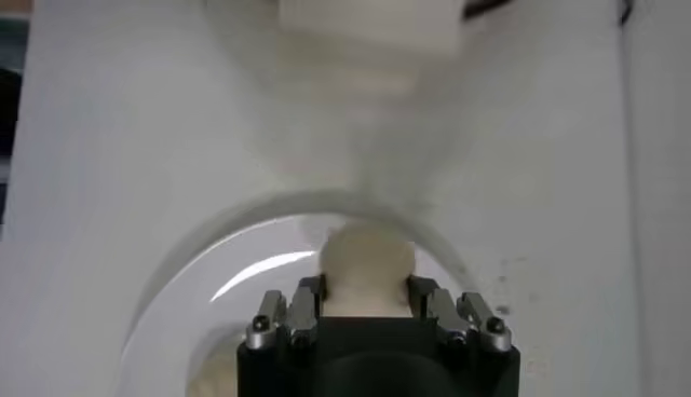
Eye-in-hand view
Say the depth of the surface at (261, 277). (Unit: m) About 0.320 m.
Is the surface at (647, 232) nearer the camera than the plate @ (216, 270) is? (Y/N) N.
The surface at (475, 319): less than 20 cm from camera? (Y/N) Y.
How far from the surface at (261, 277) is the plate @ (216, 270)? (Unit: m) About 0.040 m.
